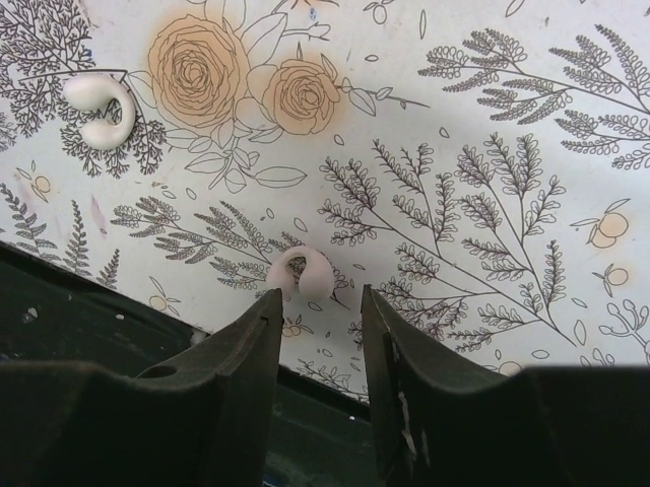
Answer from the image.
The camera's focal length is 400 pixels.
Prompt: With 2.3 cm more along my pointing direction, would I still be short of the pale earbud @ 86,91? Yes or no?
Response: Yes.

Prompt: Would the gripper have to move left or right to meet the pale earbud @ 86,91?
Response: Left.

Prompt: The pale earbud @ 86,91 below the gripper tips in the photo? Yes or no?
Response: No.

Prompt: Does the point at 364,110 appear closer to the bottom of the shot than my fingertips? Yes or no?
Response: No.

